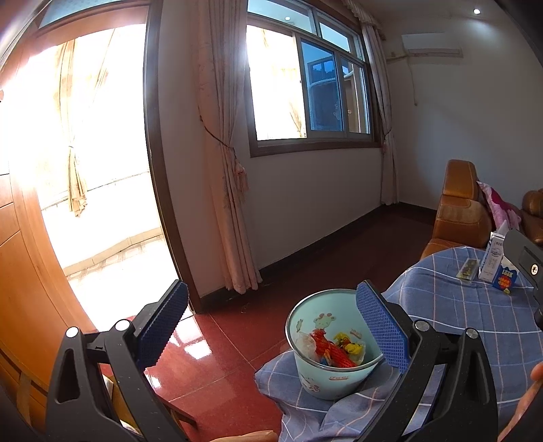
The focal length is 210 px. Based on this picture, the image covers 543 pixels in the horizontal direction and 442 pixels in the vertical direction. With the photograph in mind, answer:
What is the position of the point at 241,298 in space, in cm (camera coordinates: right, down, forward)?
(-19.8, 49.5, 131.9)

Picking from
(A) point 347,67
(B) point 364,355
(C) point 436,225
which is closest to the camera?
(B) point 364,355

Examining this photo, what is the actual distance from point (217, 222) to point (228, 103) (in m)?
0.629

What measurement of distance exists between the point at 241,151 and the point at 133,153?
2.649 ft

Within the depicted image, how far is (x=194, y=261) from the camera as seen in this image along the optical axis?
1.108 meters

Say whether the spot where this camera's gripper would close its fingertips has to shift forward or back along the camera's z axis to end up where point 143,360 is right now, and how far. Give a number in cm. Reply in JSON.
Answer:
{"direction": "back", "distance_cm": 6.9}

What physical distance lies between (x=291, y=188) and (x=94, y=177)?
1423mm

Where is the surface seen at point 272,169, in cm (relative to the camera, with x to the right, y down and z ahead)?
(0.6, -34.4, 130.1)

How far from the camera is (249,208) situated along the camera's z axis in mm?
1264

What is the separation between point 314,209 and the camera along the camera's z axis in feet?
5.401

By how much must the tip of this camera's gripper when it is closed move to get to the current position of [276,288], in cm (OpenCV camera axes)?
(3.3, 41.5, 126.9)

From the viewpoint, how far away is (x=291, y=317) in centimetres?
39.4

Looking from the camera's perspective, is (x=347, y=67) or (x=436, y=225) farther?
(x=347, y=67)

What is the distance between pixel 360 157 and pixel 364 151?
11.8 centimetres

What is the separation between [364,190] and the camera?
2.112 m

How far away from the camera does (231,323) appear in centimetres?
111.4

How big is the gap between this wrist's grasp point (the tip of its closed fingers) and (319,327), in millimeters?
440

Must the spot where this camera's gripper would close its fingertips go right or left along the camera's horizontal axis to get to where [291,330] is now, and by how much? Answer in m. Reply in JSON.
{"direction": "right", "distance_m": 0.040}

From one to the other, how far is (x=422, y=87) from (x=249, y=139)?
7.933 ft

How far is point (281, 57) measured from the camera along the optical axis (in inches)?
47.12

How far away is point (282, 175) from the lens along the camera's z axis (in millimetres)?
1364

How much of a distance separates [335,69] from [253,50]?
3.163ft

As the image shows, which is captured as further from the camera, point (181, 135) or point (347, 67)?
point (347, 67)

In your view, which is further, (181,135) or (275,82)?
(275,82)

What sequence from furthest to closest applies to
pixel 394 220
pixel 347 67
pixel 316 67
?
pixel 394 220 > pixel 347 67 > pixel 316 67

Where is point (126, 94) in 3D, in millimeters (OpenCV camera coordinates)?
(-987, -873, 960)

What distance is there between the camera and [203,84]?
2.670 feet
